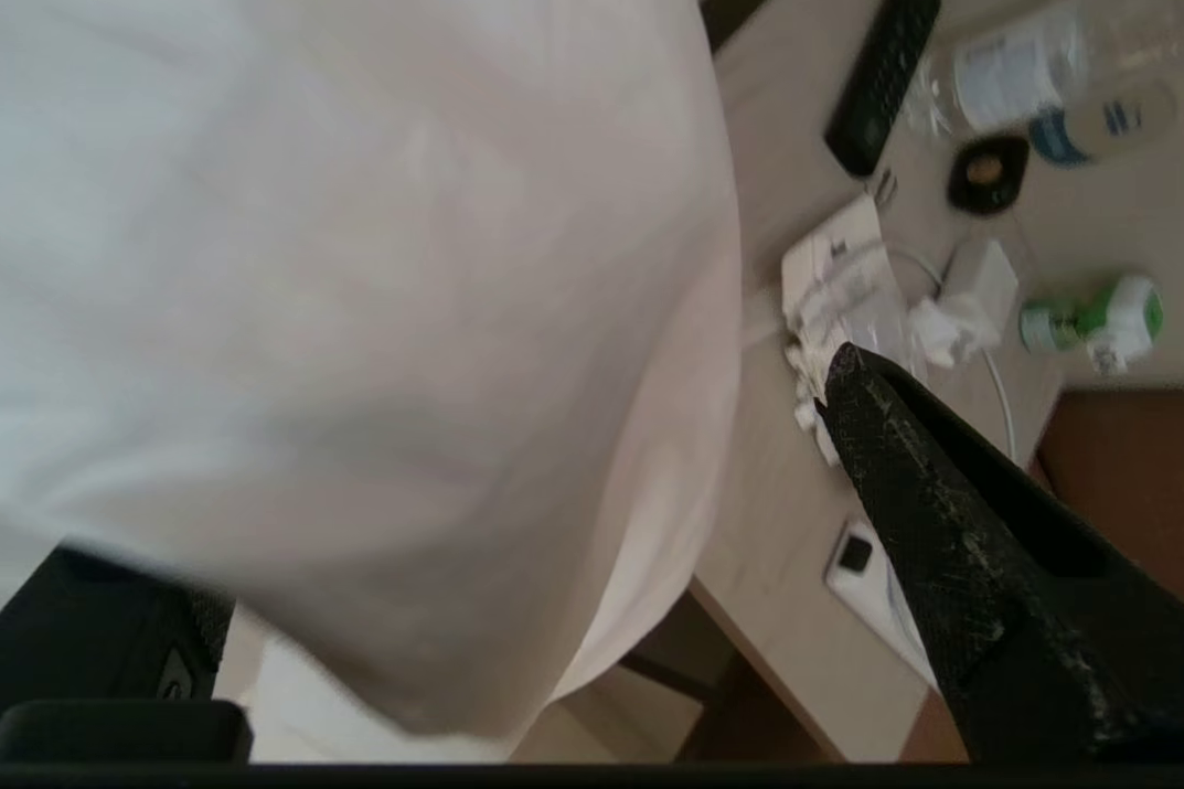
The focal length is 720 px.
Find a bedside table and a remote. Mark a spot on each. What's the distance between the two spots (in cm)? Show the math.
Bedside table: pixel (797, 523), depth ~ 47.2 cm
Remote: pixel (880, 83), depth ~ 50.2 cm
Difference in the image plane ~ 31.5 cm
Depth difference = 50.2 - 47.2 = 3.0 cm
Total distance = sqrt(difference in the image plane**2 + depth difference**2) = sqrt(31.5**2 + 3.0**2) = 31.6 cm
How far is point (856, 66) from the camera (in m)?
0.516
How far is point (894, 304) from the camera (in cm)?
48.5
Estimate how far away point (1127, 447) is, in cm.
70.1
